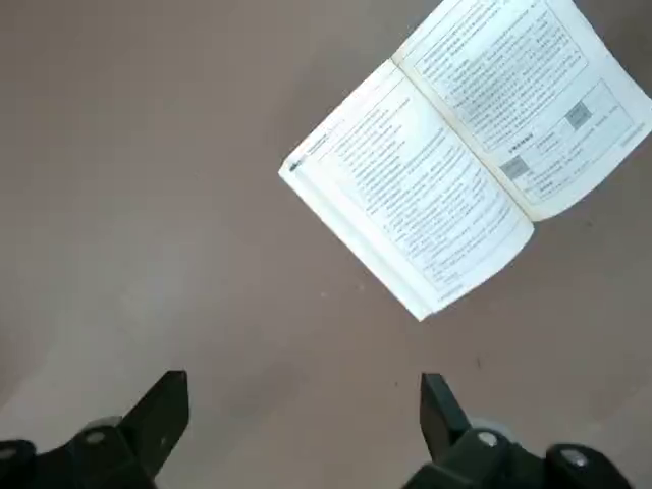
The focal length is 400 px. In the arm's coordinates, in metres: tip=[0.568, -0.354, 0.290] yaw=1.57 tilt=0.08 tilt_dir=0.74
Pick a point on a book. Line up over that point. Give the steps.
Book: pixel (503, 111)
Going straight down, the gripper lands at: (311, 247)
Error right in the image ≈ 0.193 m
Error up in the image ≈ 0.142 m
Image right, in the arm's axes = (cos(yaw), sin(yaw)) = (cos(1.57), sin(1.57)) = (0.001, 1.000)
Image up, in the arm's axes = (-sin(yaw), cos(yaw)) = (-1.000, 0.001)
Move = error right * image right + error up * image up = 0.193 * (0.001, 1.000) + 0.142 * (-1.000, 0.001) = (-0.142, 0.193) m
New position = tip + move = (0.568, -0.354) + (-0.142, 0.193) = (0.426, -0.161) m
Length of the move = sqrt((-0.142)^2 + 0.193^2) = 0.240 m
Lined up already (within 0.02 m)? 0.240 >= 0.02, so no
